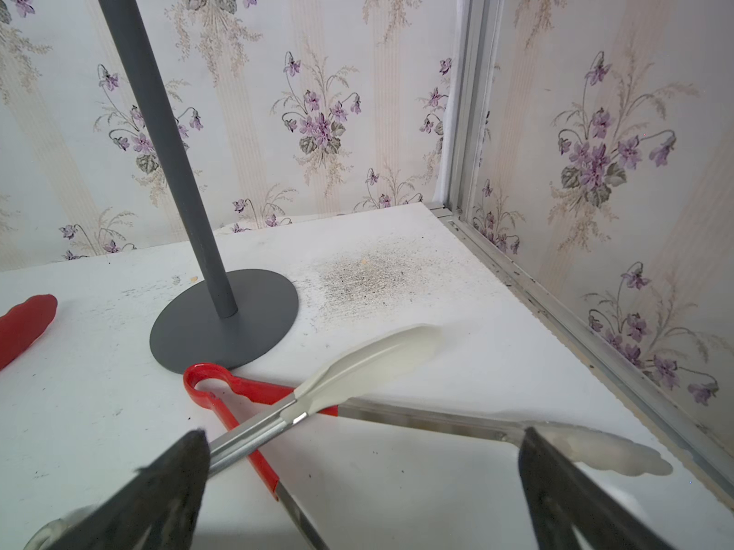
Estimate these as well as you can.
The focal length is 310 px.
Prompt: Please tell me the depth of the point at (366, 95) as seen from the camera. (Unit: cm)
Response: 45.5 cm

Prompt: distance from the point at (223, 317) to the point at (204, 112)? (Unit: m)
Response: 0.286 m

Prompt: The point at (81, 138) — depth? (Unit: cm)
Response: 39.2 cm

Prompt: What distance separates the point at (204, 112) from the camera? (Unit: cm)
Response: 41.7 cm

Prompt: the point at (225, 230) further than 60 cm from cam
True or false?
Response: false

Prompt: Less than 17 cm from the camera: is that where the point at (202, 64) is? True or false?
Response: false

